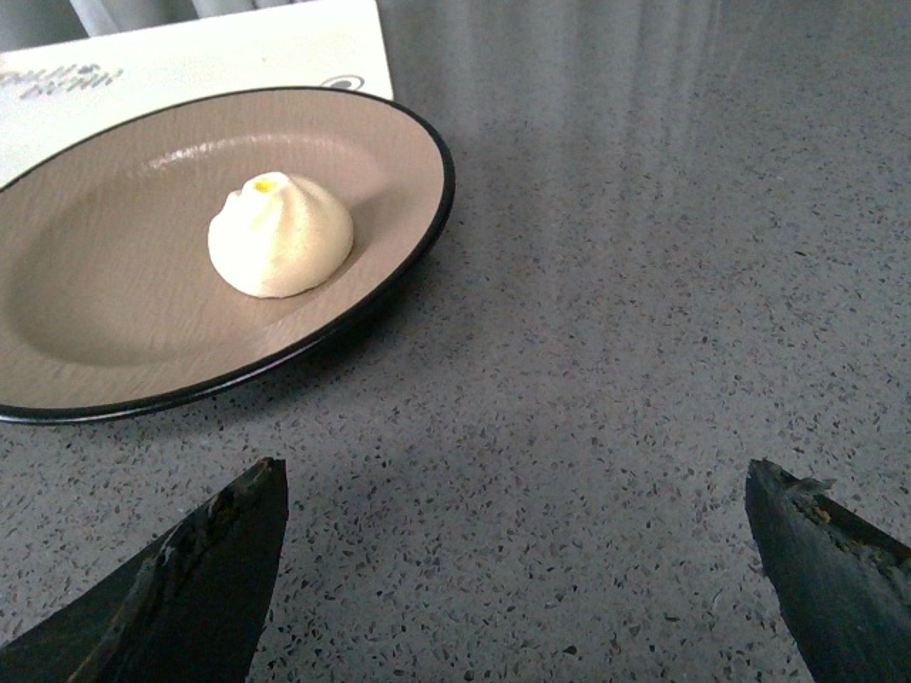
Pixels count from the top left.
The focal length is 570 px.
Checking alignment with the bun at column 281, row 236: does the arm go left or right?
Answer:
left
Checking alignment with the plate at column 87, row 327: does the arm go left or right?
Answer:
left
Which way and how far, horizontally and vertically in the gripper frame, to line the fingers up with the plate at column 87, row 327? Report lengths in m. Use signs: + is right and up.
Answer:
[-0.160, -0.039]
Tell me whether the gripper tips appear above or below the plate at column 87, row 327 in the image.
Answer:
below
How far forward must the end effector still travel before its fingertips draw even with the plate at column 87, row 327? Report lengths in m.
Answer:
0.129
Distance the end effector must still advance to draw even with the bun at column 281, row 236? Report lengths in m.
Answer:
0.130
